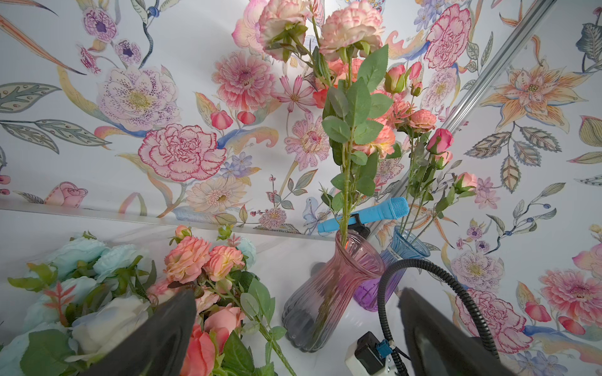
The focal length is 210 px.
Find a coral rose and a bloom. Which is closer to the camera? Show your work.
Coral rose: at (187, 260), depth ≈ 30.5 cm
Bloom: at (180, 152), depth ≈ 44.2 cm
Depths: 30.5 < 44.2
Answer: coral rose
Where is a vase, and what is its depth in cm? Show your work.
Pixel: (316, 304)
Edge pixels: (288, 339), (368, 242)
Size in pixels = √((368 − 288)² + (339 − 242)²) = 126 px
Physical size ≈ 22.5 cm
Distance = focal length × physical size / size in pixels = 210 × 22.5 / 126 = 37.5 cm
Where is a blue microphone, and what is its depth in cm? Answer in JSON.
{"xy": [392, 209], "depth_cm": 47.9}
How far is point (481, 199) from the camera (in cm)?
66.1
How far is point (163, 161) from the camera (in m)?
0.44
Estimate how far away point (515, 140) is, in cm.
62.8
